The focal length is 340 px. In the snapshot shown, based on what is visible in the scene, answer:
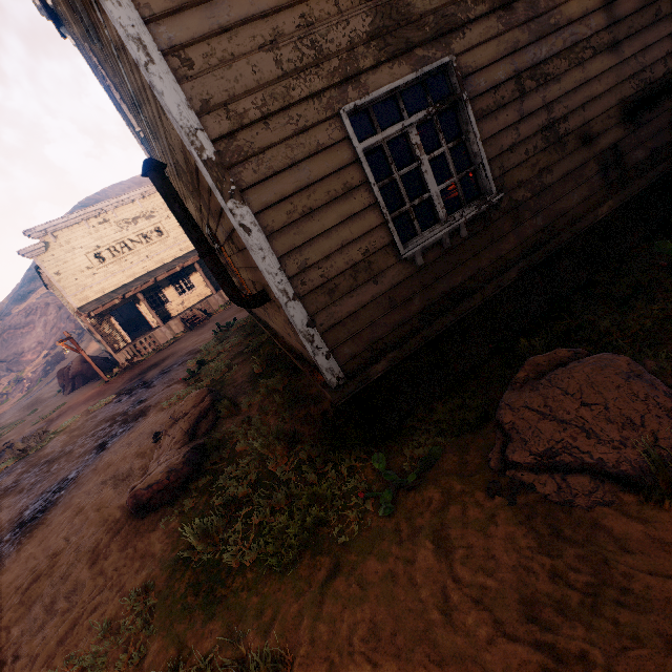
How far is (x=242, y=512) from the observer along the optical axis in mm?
4082

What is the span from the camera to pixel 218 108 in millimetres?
2771

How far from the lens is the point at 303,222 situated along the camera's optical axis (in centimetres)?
318

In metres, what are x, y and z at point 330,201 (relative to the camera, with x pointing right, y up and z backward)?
(-0.06, 1.29, -3.22)

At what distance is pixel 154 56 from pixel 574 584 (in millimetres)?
4687

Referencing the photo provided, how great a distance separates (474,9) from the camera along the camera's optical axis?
338cm

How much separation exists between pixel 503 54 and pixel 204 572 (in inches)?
253

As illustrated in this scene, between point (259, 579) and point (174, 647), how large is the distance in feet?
2.94

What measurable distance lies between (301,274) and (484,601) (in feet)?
9.58

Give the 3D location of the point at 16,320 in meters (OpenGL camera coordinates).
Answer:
(-45.65, 2.17, -47.97)

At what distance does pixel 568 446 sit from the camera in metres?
2.75

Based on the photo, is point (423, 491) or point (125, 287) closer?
point (423, 491)

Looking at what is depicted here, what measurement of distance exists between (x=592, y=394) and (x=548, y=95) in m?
3.45

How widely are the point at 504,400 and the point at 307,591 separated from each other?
103 inches

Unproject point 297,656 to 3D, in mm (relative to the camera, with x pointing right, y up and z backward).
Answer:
(-289, -2417, -2531)

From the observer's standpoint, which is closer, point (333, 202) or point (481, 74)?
point (333, 202)

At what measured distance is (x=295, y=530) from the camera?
11.3ft

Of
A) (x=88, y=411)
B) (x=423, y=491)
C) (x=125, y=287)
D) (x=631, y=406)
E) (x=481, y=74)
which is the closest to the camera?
(x=631, y=406)

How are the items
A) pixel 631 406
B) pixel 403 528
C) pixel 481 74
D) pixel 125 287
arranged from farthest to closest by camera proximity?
1. pixel 125 287
2. pixel 481 74
3. pixel 403 528
4. pixel 631 406

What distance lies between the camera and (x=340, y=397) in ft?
11.6

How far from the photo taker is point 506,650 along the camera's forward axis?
2.01 m

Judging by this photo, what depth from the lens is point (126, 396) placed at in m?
13.2
